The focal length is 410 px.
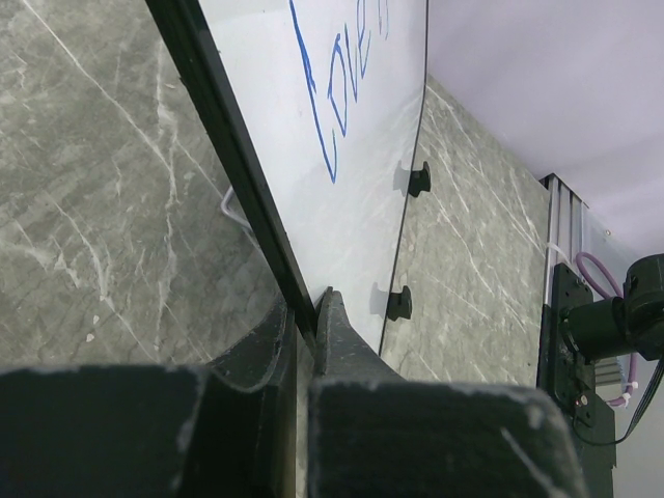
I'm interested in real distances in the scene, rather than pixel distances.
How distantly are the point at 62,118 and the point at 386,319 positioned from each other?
0.883 feet

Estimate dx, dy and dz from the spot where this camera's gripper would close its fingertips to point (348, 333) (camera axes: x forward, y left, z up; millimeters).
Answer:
(-46, -10, -3)

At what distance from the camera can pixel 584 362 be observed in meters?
0.461

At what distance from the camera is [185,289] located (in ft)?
0.870

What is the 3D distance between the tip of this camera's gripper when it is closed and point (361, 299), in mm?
68

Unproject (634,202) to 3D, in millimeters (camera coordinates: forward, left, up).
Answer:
(635, -481, 77)

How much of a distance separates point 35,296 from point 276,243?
18.8 cm

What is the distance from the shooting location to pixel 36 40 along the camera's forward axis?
28.0 cm

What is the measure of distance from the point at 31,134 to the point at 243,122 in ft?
0.795

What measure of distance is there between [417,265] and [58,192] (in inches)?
11.63

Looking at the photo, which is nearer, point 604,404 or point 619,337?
point 619,337

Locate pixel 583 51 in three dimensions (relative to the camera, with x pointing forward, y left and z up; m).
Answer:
(0.501, -0.316, 0.250)

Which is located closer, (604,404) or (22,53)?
(22,53)

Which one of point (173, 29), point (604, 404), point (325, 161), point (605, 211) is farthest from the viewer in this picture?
point (605, 211)

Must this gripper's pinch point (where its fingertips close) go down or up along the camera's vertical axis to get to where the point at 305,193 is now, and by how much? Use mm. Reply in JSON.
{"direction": "up", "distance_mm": 35}

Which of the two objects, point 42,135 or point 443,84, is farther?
point 443,84

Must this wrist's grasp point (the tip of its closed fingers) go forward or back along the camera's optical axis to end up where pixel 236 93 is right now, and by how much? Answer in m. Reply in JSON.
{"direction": "back", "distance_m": 0.067}

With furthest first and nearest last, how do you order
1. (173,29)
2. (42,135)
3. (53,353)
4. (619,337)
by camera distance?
(619,337) > (42,135) > (53,353) > (173,29)

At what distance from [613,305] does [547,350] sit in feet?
0.278

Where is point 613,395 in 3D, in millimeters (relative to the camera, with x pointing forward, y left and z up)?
(476, -336, -171)

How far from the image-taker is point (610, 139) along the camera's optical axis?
570 millimetres

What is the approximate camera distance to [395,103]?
298 mm

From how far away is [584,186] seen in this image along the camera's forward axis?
642mm

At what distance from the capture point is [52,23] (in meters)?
0.291

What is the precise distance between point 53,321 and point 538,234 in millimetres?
551

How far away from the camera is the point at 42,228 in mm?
235

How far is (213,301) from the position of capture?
10.70 inches
